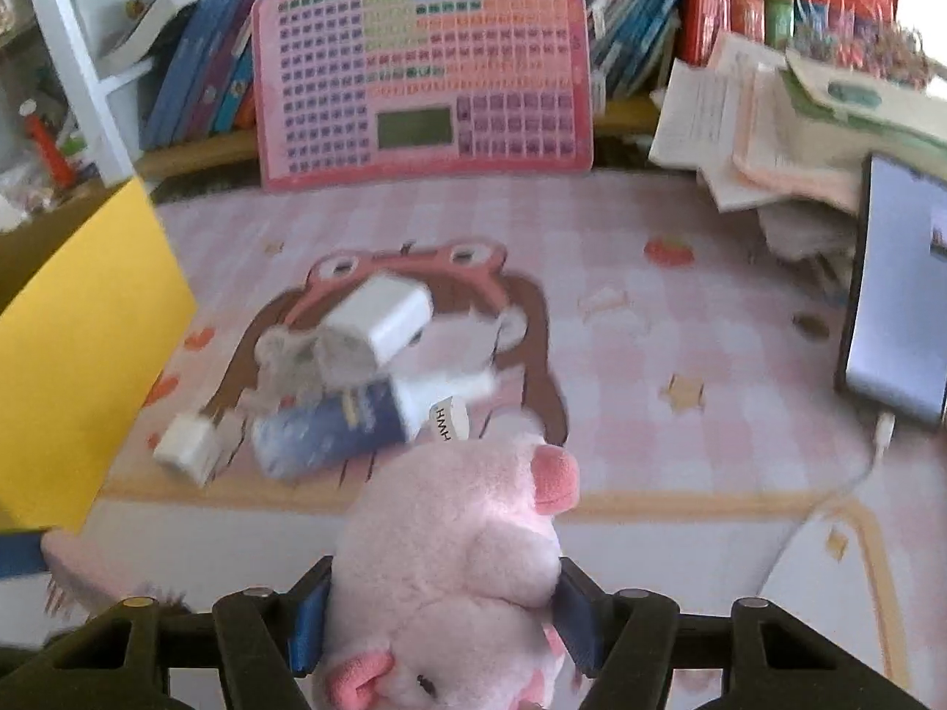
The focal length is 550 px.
Work out which of the pink plush pig at pixel [447, 557] and the yellow cardboard box at pixel [15, 375] is closer to the camera. Reply in plain English.

The pink plush pig, it seems.

Estimate depth: the phone at pixel [899, 335]. Reply in plain English.

The phone at pixel [899, 335] sits about 22 centimeters away.

What would the small bottle at pixel [378, 415] measure tip to tip? Reply in plain English.

12 centimeters or so.

